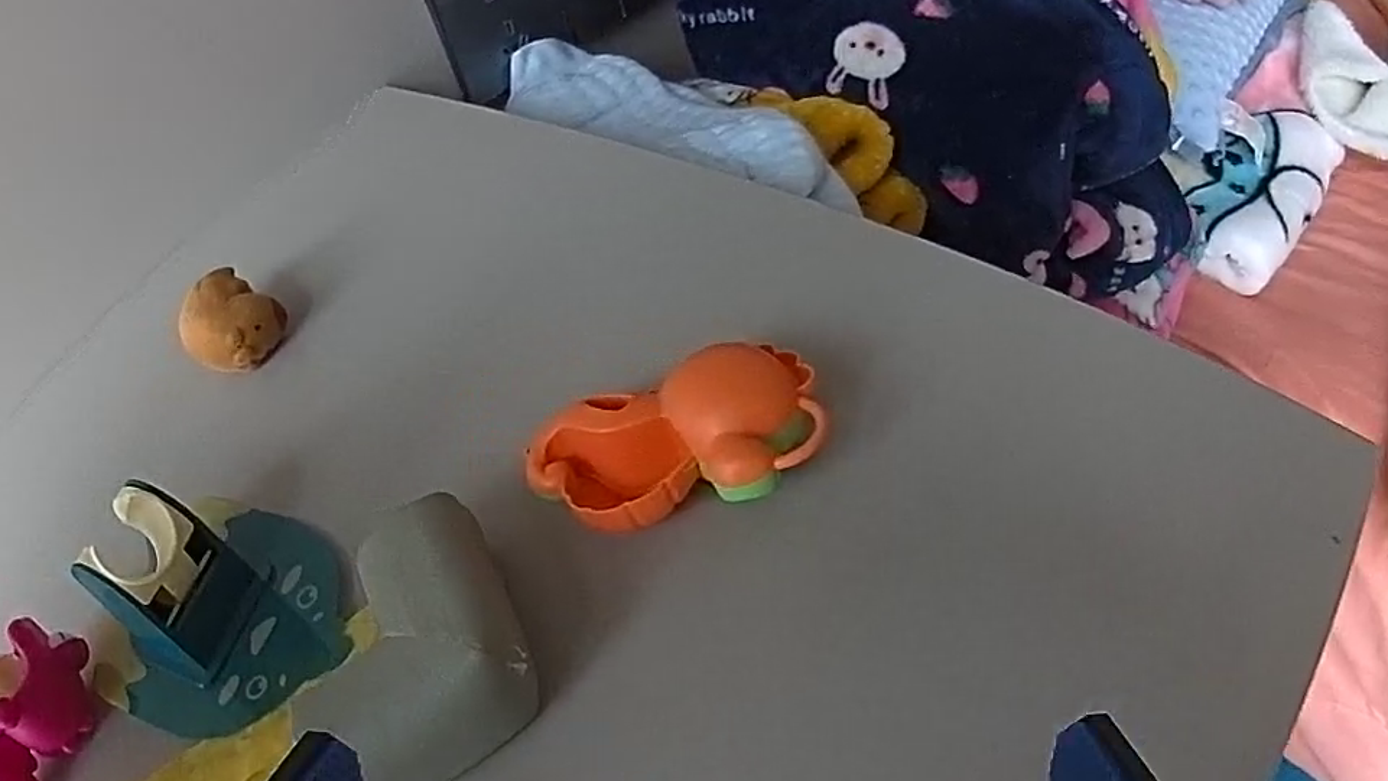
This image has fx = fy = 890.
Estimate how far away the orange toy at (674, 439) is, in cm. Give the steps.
Physical span ≈ 7.7 cm
Opposite edges: (530, 485), (811, 397)
Span in the image = √((811 - 530)² + (485 - 397)²) = 294 px
Depth = focal length × physical span / span in the image = 890 × 7.7 / 294 = 23.3 cm
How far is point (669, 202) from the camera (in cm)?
31.4
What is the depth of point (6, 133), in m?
0.287
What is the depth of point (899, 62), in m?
0.411
